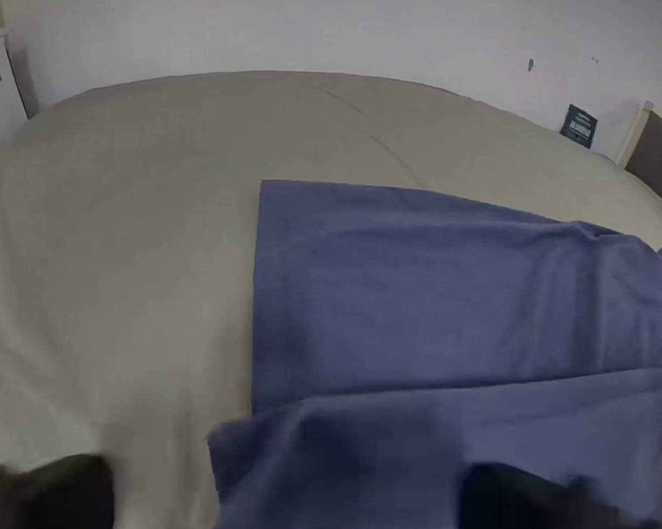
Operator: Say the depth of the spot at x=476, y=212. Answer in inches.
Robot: 10.3 inches
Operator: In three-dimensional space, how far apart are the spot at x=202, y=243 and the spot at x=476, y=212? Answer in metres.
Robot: 0.231 metres
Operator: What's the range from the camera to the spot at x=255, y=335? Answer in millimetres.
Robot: 154 millimetres
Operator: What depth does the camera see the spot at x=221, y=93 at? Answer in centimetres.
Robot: 49.2 centimetres
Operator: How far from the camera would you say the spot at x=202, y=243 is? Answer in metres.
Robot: 0.198 metres
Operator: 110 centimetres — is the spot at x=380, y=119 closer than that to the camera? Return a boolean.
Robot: true
